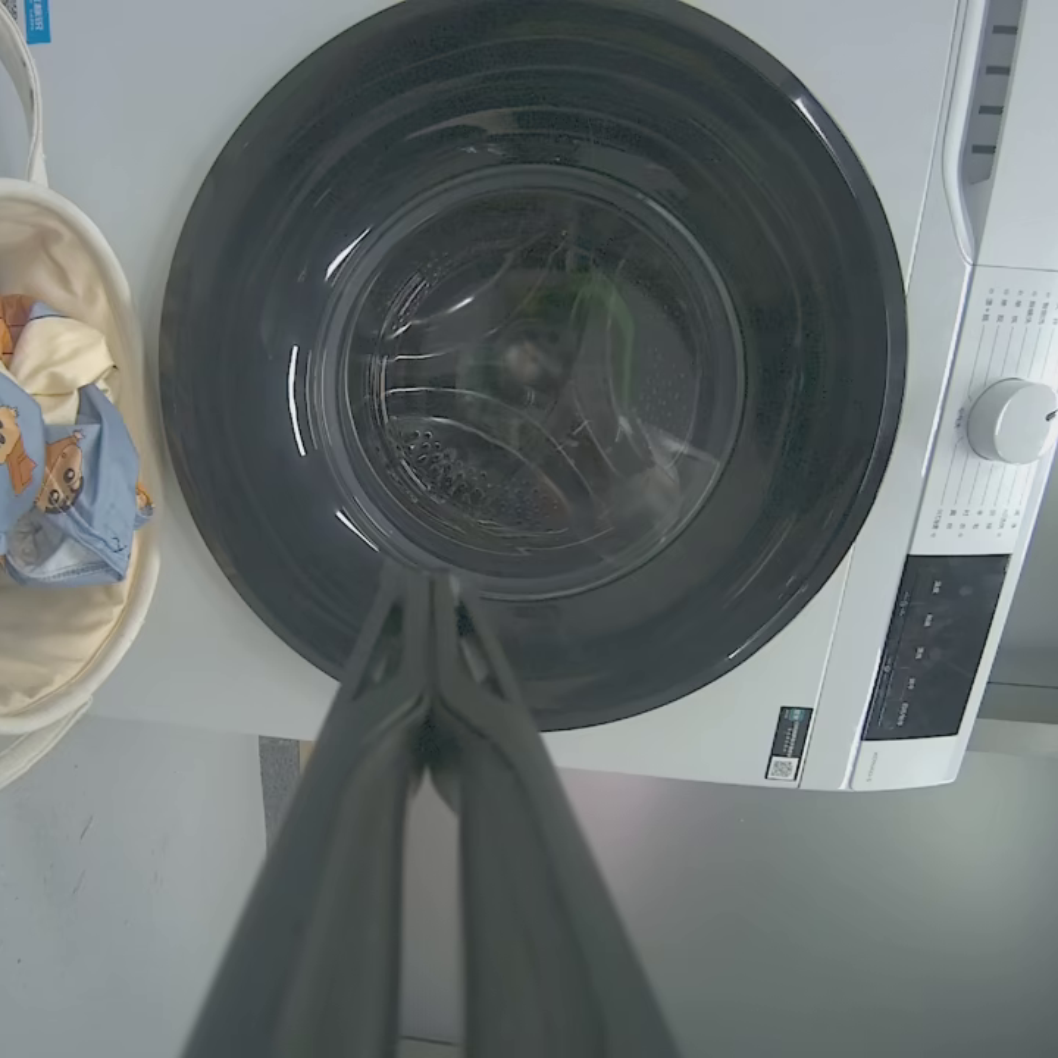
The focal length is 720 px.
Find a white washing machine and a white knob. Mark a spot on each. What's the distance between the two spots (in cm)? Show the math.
White washing machine: pixel (612, 274), depth ≈ 49.0 cm
White knob: pixel (1017, 409), depth ≈ 45.1 cm
Gap in the image plane ≈ 27.1 cm
Depth gap = 49.0 - 45.1 = 3.9 cm
Straight-line distance = √(gap in the image plane² + depth gap²) = √(27.1² + 3.9²) = 27.4 cm
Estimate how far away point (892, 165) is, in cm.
42.4
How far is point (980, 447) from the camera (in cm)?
46.8
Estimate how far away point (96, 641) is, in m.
0.476
